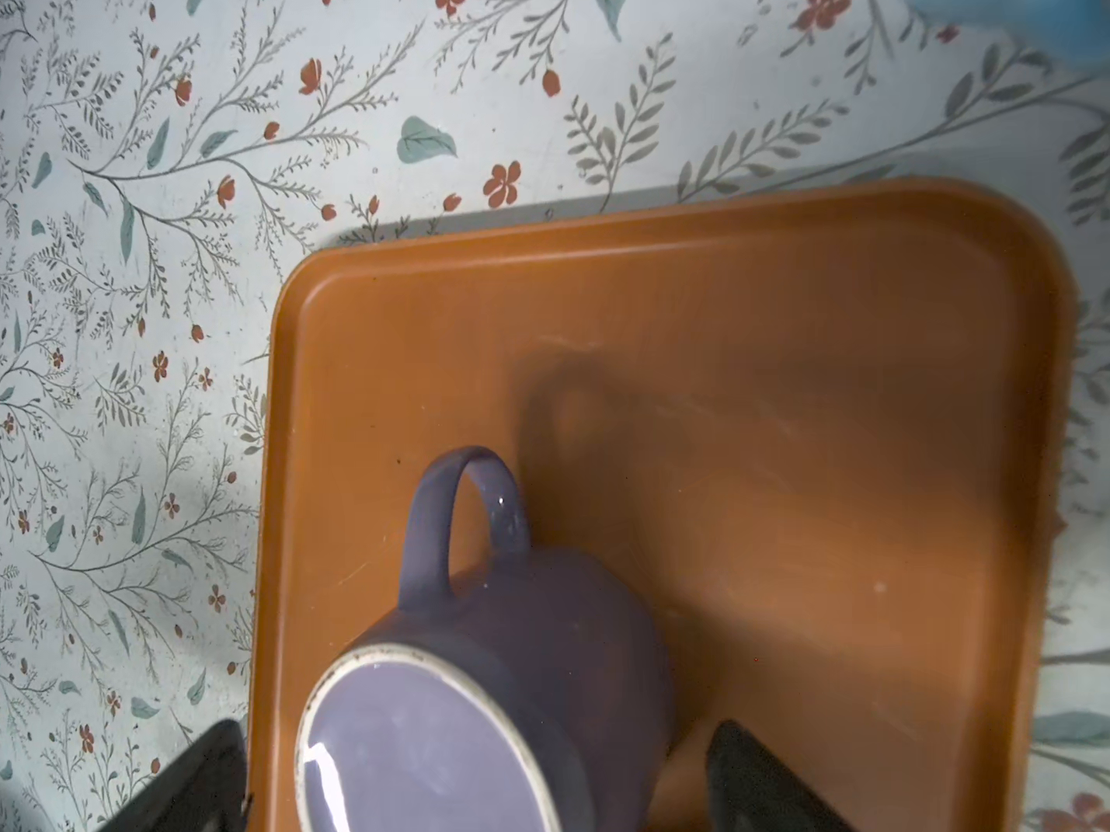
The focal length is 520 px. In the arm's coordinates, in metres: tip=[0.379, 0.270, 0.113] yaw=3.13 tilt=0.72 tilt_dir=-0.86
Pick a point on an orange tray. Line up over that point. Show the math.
Orange tray: at (765, 386)
Spot straight below the gripper: (505, 718)
Gap right in the image: about 0.047 m
Gap up in the image: about 0.072 m
Image right, in the arm's axes = (cos(yaw), sin(yaw)) = (cos(3.13), sin(3.13)) = (-1.000, 0.012)
Image up, in the arm's axes = (-sin(yaw), cos(yaw)) = (-0.012, -1.000)
Move = gap right * image right + gap up * image up = 0.047 * (-1.000, 0.012) + 0.072 * (-0.012, -1.000) = (-0.048, -0.071) m
Goal = tip + move = (0.379, 0.270) + (-0.048, -0.071) = (0.331, 0.199) m
Length of the move = sqrt((-0.048)^2 + (-0.071)^2) = 0.086 m
Lined up before the move (within 0.02 m)? 0.086 >= 0.02, so no
